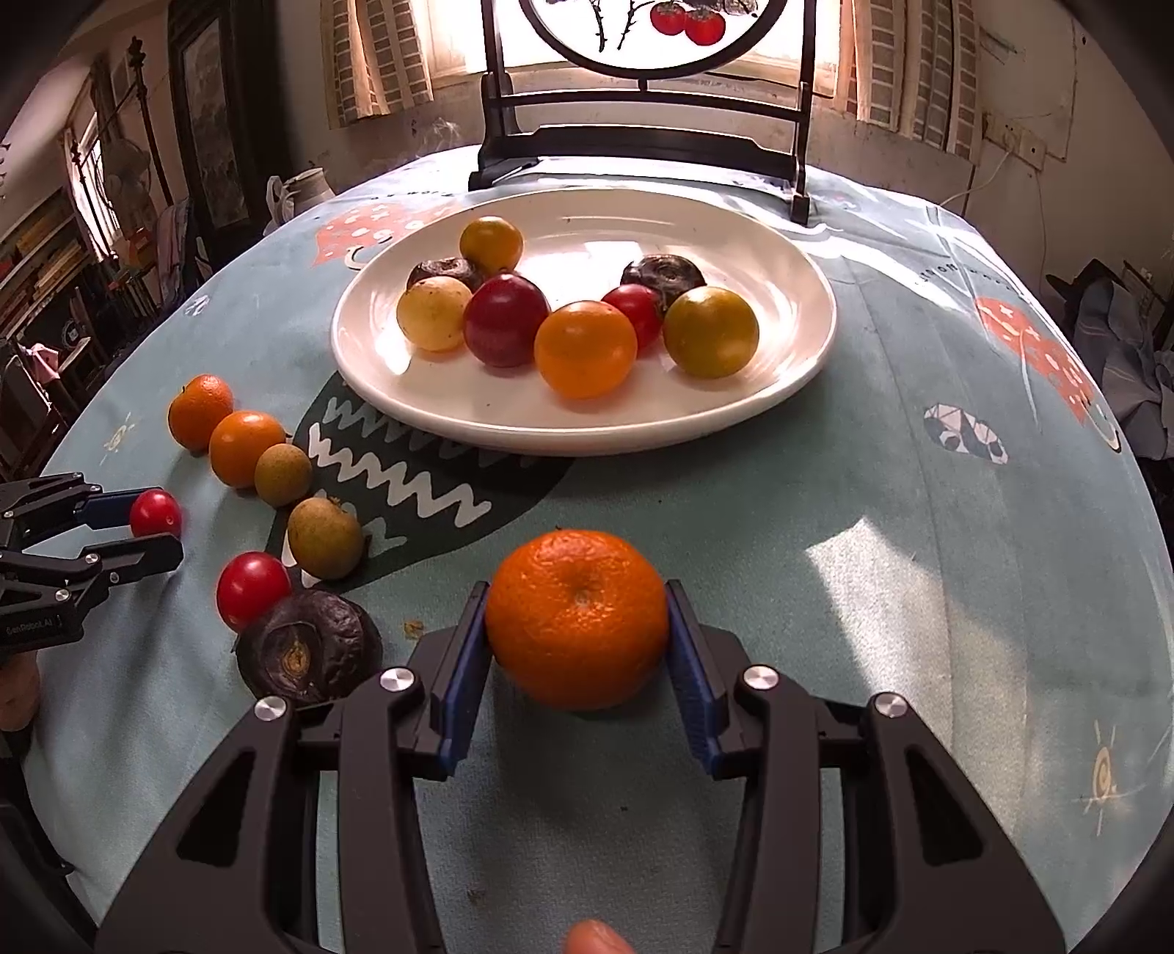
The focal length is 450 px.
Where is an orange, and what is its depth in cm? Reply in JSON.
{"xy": [577, 610], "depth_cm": 9.5}
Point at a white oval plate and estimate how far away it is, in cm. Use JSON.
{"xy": [580, 233], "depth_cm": 28.6}
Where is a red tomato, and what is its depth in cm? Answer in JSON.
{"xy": [254, 581], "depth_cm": 11.6}
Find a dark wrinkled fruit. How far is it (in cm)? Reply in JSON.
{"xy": [315, 643], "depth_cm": 10.5}
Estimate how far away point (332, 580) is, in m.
0.14
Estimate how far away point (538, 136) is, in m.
0.41
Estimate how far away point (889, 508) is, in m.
0.14
